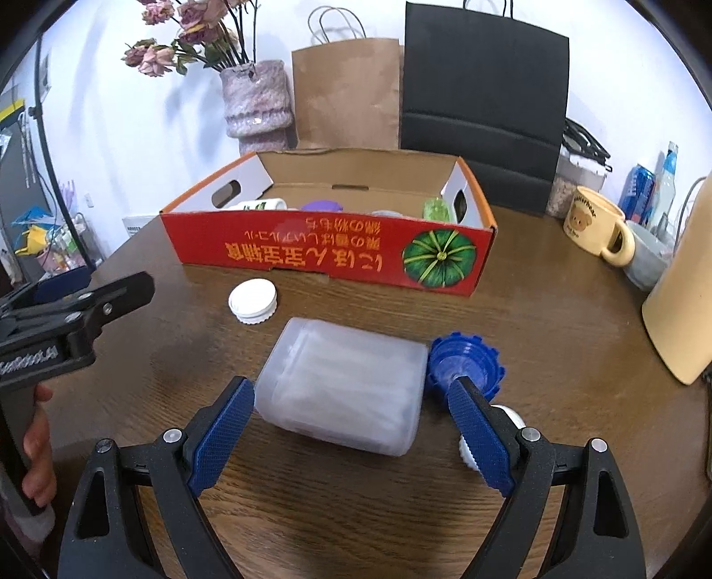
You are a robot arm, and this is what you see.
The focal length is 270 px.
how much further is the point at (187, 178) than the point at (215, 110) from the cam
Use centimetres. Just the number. 17
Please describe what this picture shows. A gripper with blue pads is positioned over a wooden table holding a frosted plastic container, several caps and a shallow red cardboard box, with shopping bags and a vase of flowers behind them.
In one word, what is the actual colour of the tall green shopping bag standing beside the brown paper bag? Black
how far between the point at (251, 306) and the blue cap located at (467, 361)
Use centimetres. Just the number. 17
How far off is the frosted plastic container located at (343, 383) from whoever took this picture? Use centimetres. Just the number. 13
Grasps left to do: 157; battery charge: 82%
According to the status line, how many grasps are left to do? 157 grasps
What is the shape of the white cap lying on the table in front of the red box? Round and flat
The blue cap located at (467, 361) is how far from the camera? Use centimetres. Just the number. 17
